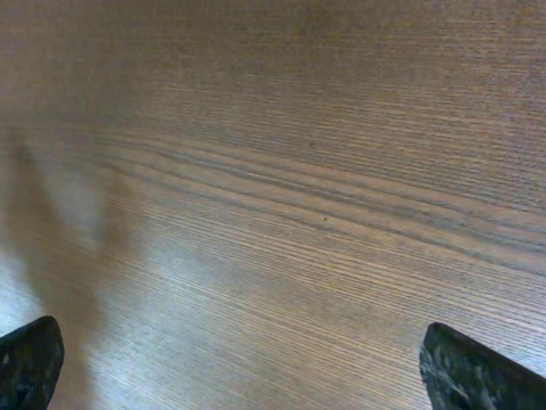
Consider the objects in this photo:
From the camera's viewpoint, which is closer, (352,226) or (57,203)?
(352,226)

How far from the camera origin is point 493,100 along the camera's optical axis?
19.0 cm

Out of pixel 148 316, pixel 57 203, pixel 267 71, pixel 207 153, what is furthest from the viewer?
pixel 57 203

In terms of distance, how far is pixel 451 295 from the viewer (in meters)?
0.20

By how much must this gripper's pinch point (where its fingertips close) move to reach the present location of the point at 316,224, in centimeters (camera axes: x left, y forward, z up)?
(-3.4, 13.3, 2.2)

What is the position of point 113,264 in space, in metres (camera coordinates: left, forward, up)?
(0.131, 0.293, -0.049)

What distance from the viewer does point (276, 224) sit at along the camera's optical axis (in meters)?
0.24

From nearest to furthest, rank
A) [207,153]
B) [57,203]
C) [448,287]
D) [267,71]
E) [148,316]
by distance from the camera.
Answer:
[448,287]
[267,71]
[207,153]
[148,316]
[57,203]

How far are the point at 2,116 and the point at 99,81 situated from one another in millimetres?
129

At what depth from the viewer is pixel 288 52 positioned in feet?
0.74

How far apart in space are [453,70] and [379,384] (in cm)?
17.9

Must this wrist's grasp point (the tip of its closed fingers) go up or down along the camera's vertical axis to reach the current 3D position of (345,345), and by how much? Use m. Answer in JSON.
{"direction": "down", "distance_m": 0.051}

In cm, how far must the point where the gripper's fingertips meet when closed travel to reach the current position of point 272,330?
15.8

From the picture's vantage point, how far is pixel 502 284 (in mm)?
195

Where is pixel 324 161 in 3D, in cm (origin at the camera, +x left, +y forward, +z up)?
(-3.0, 22.3, 2.6)

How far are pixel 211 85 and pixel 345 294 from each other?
0.524 feet

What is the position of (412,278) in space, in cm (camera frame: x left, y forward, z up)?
(-7.7, 21.0, -4.1)

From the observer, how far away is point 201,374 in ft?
0.88

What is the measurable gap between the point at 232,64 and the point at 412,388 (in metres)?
0.22

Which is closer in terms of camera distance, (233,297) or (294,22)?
(294,22)

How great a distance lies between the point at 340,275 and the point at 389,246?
3.3cm

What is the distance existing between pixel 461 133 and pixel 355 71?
0.07 metres

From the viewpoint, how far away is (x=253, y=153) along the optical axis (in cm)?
23.9

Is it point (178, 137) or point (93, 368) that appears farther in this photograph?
point (93, 368)

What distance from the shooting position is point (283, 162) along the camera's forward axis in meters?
0.23

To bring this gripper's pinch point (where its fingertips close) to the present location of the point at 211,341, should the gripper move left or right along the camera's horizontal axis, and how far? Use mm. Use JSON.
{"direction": "left", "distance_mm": 37}

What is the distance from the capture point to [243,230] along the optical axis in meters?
0.25
